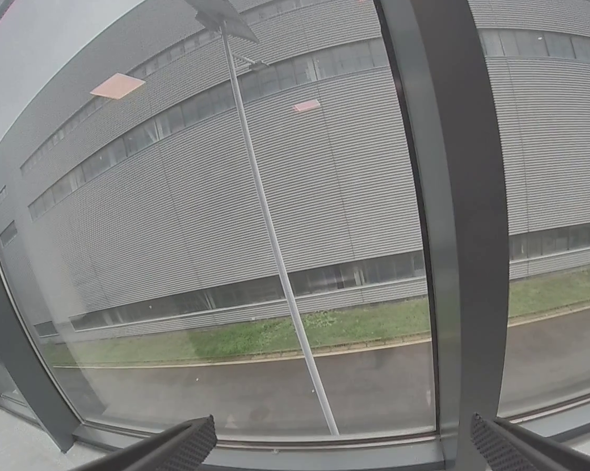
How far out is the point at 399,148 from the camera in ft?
1.310

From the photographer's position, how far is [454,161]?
0.240m

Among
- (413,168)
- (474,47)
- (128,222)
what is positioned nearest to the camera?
(474,47)

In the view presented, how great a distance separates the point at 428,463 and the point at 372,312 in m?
0.372

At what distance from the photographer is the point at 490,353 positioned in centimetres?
26.6

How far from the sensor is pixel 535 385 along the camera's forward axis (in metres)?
0.413

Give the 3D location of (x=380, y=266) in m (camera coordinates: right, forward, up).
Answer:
(0.144, 0.442, -0.050)

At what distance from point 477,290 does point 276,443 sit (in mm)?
657

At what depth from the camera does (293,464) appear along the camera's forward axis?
52.7cm

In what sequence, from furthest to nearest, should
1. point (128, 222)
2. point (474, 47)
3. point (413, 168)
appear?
point (128, 222) > point (413, 168) > point (474, 47)

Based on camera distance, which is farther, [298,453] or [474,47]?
[298,453]

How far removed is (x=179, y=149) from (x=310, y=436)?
710mm

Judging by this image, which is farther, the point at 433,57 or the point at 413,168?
the point at 413,168

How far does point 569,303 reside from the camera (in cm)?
36.8

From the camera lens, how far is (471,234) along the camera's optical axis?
247 millimetres

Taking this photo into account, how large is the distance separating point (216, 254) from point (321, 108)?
0.314 m

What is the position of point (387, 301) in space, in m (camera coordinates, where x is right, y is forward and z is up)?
(0.164, 0.451, -0.114)

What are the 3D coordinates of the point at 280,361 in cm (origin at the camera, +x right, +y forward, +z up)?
(-3.6, 53.7, -26.3)

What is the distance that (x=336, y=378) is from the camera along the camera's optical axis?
514 millimetres

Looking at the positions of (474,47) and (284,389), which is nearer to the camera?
(474,47)

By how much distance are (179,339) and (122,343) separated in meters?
0.218

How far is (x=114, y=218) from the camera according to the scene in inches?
21.97

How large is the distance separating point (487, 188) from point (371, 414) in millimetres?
537
